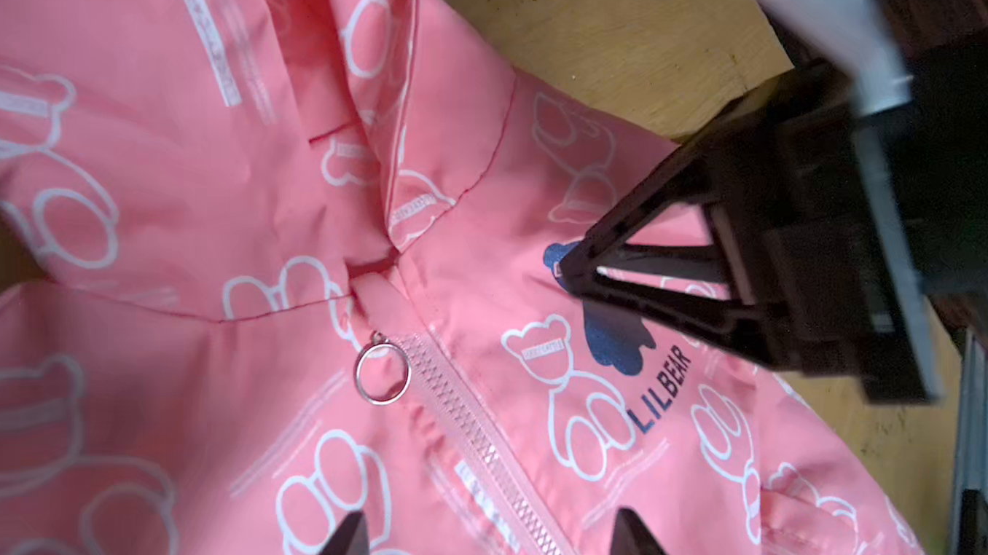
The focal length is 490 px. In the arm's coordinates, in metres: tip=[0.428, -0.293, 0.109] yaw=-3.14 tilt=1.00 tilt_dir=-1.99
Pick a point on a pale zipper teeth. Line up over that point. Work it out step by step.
Pale zipper teeth: at (475, 444)
Going straight down, the gripper lands at: (362, 510)
Error right in the image ≈ 0.045 m
Error up in the image ≈ 0.018 m
Image right, in the arm's axes = (cos(yaw), sin(yaw)) = (cos(-3.14), sin(-3.14)) = (-1.000, -0.002)
Image up, in the arm's axes = (-sin(yaw), cos(yaw)) = (0.002, -1.000)
Move = error right × image right + error up × image up = 0.045 × (-1.000, -0.002) + 0.018 × (0.002, -1.000) = (-0.045, -0.018) m
Goal = tip + move = (0.428, -0.293) + (-0.045, -0.018) = (0.383, -0.311) m
Distance to move = √((-0.045)² + (-0.018)²) = 0.048 m
Already lined up (within 0.02 m)? 0.048 ≥ 0.02, so no
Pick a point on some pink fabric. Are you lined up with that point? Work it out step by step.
Pink fabric: at (276, 171)
Going straight down, the gripper lands at: (362, 510)
Error right in the image ≈ -0.037 m
Error up in the image ≈ 0.095 m
Image right, in the arm's axes = (cos(yaw), sin(yaw)) = (cos(-3.14), sin(-3.14)) = (-1.000, -0.002)
Image up, in the arm's axes = (-sin(yaw), cos(yaw)) = (0.002, -1.000)
Move = error right × image right + error up × image up = -0.037 × (-1.000, -0.002) + 0.095 × (0.002, -1.000) = (0.037, -0.095) m
Goal = tip + move = (0.428, -0.293) + (0.037, -0.095) = (0.465, -0.388) m
Distance to move = √(0.037² + (-0.095)²) = 0.102 m
Lined up (within 0.02 m)? 0.102 ≥ 0.02, so no
